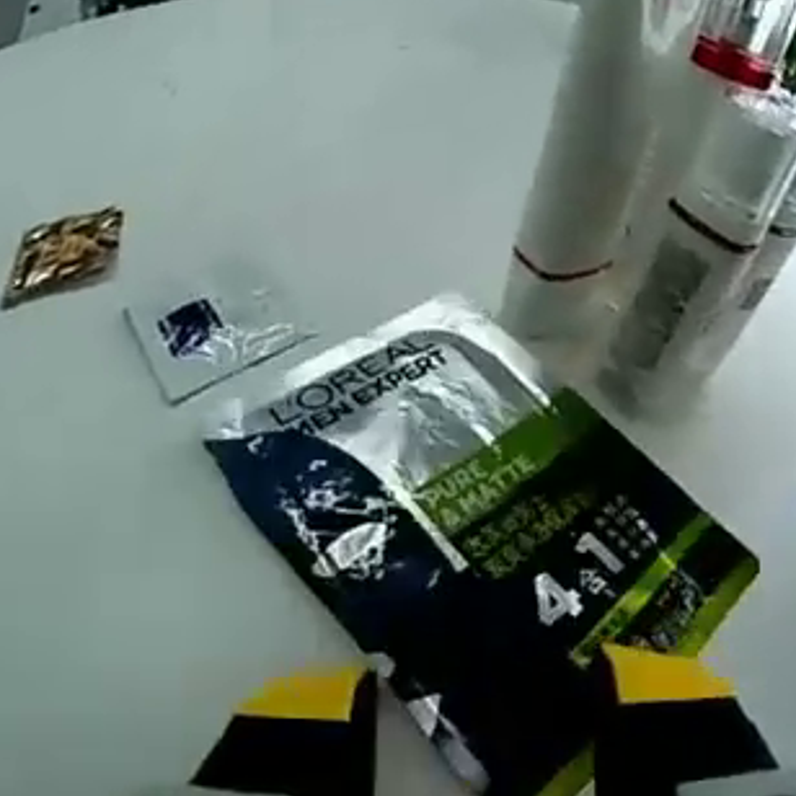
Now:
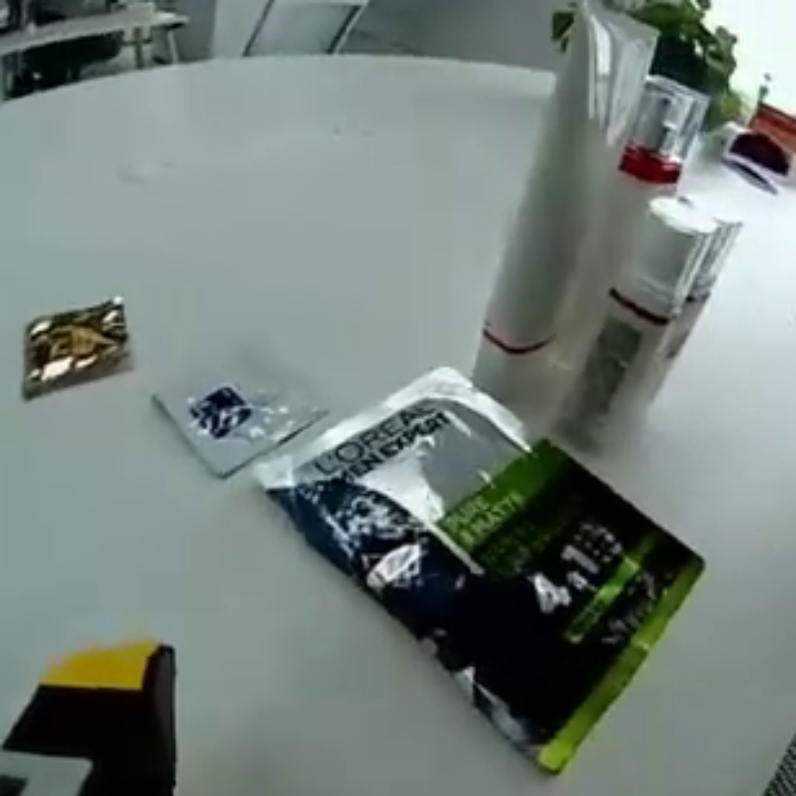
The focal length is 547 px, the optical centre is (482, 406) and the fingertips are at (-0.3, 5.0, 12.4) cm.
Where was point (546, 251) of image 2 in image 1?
[591, 150]
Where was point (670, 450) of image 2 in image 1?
[732, 422]
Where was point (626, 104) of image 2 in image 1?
out of view
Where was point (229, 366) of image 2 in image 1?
[213, 277]
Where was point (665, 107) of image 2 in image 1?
out of view
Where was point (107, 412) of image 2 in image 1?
[75, 324]
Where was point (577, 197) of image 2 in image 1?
[632, 85]
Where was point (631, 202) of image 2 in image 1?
[705, 99]
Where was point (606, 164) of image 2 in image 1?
[671, 48]
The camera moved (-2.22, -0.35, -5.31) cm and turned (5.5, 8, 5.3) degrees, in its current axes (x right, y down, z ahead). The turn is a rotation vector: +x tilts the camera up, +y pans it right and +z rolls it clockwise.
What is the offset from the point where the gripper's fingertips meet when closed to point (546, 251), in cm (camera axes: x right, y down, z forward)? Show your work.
In image 1: (591, 150)
Lens distortion: too large to triangulate
Depth ~ 22.3 cm
Right of the camera ~ 2.7 cm
Down from the camera ~ -6.5 cm
Offset = (right, down, depth) - fingertips = (2.7, -6.5, 22.3) - (-0.3, 5.0, 12.4) = (3.0, -11.5, 9.9) cm
Between the fingers? no
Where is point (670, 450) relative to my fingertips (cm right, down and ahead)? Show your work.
In image 1: (732, 422)
Lens distortion: too large to triangulate
Depth ~ 28.2 cm
Right of the camera ~ 10.1 cm
Down from the camera ~ 2.4 cm
Offset = (right, down, depth) - fingertips = (10.1, 2.4, 28.2) - (-0.3, 5.0, 12.4) = (10.4, -2.6, 15.8) cm
Between the fingers? no
